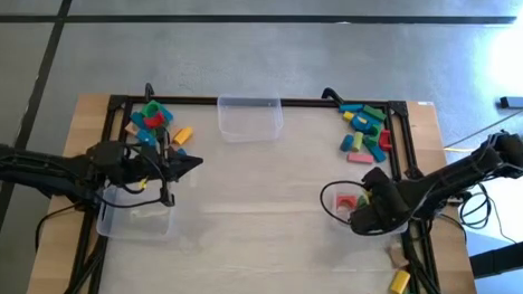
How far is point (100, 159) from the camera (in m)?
0.71
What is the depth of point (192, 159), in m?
0.80
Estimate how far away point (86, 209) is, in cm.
94.2
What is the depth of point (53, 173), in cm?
77.4
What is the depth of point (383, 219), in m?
0.76
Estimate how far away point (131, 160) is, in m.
0.79
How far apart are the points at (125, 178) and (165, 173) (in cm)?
9.0
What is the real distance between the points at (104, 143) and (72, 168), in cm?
11.8
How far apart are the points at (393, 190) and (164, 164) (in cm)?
48.9
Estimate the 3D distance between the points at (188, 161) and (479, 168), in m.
0.59
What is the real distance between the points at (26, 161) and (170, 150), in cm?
29.9
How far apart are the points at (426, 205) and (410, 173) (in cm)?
10.7
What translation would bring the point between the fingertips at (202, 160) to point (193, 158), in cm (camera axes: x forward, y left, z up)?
-0.6, 1.9, 0.5
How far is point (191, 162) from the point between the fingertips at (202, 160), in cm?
2.6
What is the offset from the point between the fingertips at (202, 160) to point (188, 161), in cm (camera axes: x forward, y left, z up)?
0.4, 3.4, -0.3
